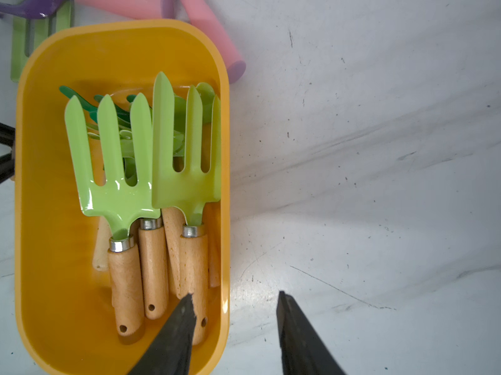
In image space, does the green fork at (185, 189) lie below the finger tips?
No
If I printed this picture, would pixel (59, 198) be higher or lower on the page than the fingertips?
Higher
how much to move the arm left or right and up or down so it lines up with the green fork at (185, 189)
Left by 1.7 inches, then up by 0.5 inches
